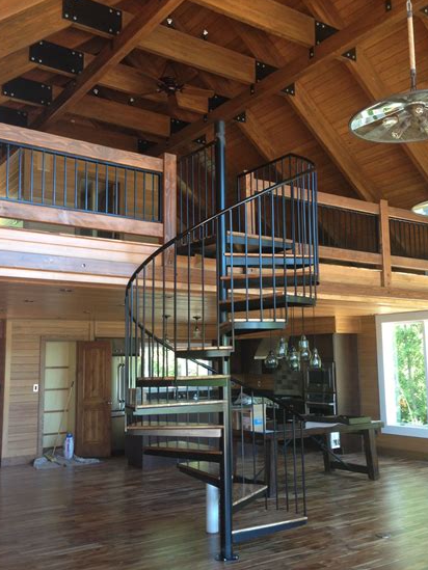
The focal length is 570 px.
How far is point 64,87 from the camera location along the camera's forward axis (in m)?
8.60

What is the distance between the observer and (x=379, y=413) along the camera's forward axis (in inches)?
398

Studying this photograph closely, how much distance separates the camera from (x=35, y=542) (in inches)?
208

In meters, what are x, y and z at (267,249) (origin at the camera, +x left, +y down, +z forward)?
(-0.59, -0.39, 6.26)

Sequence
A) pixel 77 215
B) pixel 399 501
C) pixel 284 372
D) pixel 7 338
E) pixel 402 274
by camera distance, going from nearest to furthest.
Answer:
pixel 77 215 → pixel 399 501 → pixel 402 274 → pixel 7 338 → pixel 284 372

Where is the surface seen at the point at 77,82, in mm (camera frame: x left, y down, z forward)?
(1854, -2751, 7811)

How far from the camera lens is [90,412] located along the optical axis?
990cm

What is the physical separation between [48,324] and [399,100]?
8.14 metres

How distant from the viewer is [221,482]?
4731mm

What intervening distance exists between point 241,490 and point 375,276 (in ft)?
11.5

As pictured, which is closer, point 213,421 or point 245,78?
point 245,78

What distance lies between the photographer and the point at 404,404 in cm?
986

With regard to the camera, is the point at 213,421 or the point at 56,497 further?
the point at 213,421

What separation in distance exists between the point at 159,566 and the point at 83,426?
218 inches

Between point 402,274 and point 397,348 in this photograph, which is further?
point 397,348

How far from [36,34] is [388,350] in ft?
24.3

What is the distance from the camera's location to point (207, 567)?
455 centimetres

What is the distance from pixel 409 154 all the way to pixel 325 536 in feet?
18.2

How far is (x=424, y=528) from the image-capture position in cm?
552

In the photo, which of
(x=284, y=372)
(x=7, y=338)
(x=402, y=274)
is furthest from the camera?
(x=284, y=372)

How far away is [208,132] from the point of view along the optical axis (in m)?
10.2

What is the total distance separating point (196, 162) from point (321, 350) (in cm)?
448

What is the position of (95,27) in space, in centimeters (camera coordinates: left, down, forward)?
(138, -298, 666)
